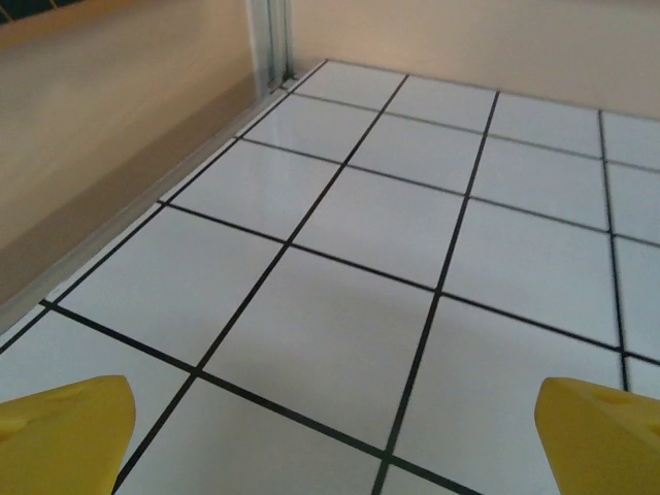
Could you work out the distance between the surface at x=17, y=120 and the surface at x=124, y=103? Answer in centimetres. Just the number. -> 8.4
Could you estimate how far the surface at x=30, y=450 is from the camera? Answer in centimetres. Just the number. -> 6.3
Is the surface at x=622, y=153 nearer to the point the photo was taken from than the surface at x=435, y=106? -> yes
How far does the surface at x=17, y=120 lie from the point of view of this shot? Answer in centimetres. Just the number. -> 25.3
